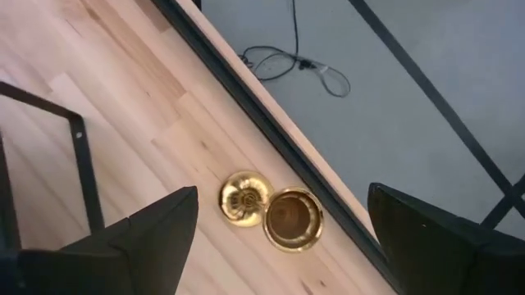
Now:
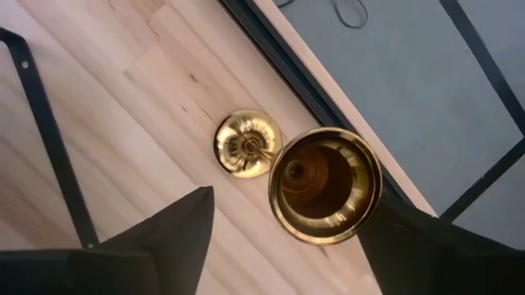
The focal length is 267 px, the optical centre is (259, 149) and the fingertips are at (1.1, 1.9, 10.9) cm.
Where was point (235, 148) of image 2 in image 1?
[236, 202]
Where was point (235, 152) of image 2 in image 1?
[236, 205]
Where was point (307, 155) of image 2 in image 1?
[285, 203]
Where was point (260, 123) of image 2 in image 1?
[256, 181]
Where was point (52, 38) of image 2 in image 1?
[102, 117]
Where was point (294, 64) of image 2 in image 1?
[282, 136]
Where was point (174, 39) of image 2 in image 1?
[191, 117]
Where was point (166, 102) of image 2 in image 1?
[182, 164]
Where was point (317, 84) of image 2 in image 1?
[300, 152]
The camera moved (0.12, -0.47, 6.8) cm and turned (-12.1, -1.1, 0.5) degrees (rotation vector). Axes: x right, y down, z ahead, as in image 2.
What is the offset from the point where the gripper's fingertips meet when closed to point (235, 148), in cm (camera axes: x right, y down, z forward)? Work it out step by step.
Same point in image 1: (236, 202)
Lens distortion: small
Corrected for the turn = (236, 202) rotated by (12.1, 1.1, -0.5) degrees = (242, 145)
Shift in x = 242 − 235 = 7 px, too small to triangulate
Depth by eye ≈ 25.0 cm
Right of the camera = (x − centre x) × depth / focal length = (235 − 259) × 25.0 / 267 = -2.2 cm
Down from the camera = (y − centre y) × depth / focal length = (148 − 149) × 25.0 / 267 = -0.1 cm
From the fingertips = (right, down, depth) − fingertips = (-2.2, -0.1, 25.0) − (1.1, 1.9, 10.9) = (-3.3, -2.0, 14.1) cm
Between the fingers? no
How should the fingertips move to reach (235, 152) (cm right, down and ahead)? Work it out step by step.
Same point in image 1: (236, 205)
Lens distortion: small
Corrected for the turn = (236, 205) rotated by (12.1, 1.1, -0.5) degrees = (242, 148)
Shift in x = 242 − 235 = 7 px, too small to triangulate
Depth by eye ≈ 25.1 cm
Right of the camera = (x − centre x) × depth / focal length = (235 − 259) × 25.1 / 267 = -2.3 cm
Down from the camera = (y − centre y) × depth / focal length = (152 − 149) × 25.1 / 267 = 0.3 cm
From the fingertips = (right, down, depth) − fingertips = (-2.3, 0.3, 25.1) − (1.1, 1.9, 10.9) = (-3.4, -1.6, 14.2) cm
Between the fingers? no
